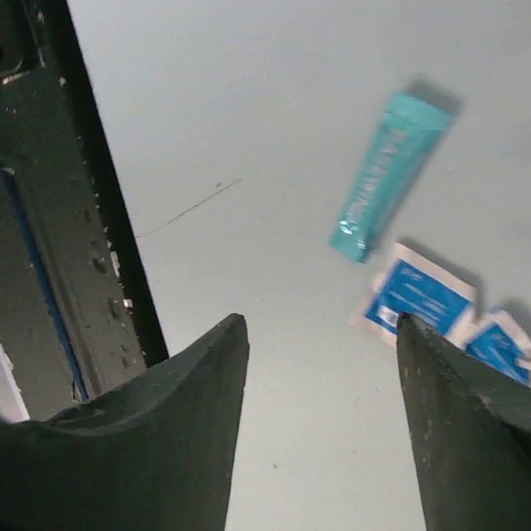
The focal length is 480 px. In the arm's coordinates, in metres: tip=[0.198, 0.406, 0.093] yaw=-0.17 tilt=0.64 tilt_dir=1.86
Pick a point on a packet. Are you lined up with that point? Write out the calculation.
Packet: pixel (415, 288)
Where the gripper would land, going straight down: (376, 253)
Offset right in the picture ≈ 0.019 m
Offset up in the picture ≈ -0.015 m
Picture right, in the arm's axes = (cos(yaw), sin(yaw)) = (cos(-0.17), sin(-0.17)) = (0.986, -0.169)
Picture up, in the arm's axes = (-sin(yaw), cos(yaw)) = (0.169, 0.986)
Move = offset right * picture right + offset up * picture up = 0.019 * (0.986, -0.169) + (-0.015) * (0.169, 0.986) = (0.016, -0.018) m
New position = tip + move = (0.198, 0.406) + (0.016, -0.018) = (0.214, 0.388) m
Distance to move = sqrt(0.016^2 + (-0.018)^2) = 0.024 m
Lined up (within 0.02 m)? 0.024 >= 0.02, so no
